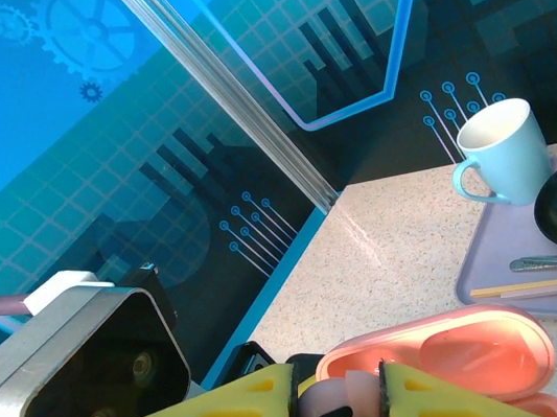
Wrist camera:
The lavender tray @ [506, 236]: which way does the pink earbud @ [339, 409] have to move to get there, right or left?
Right.

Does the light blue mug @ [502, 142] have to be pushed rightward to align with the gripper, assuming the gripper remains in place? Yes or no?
No.

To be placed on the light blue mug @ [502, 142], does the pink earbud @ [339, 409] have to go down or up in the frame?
Up.

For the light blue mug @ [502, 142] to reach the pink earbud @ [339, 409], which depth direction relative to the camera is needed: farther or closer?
Closer.

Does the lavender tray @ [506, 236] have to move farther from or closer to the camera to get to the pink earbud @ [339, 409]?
Closer.

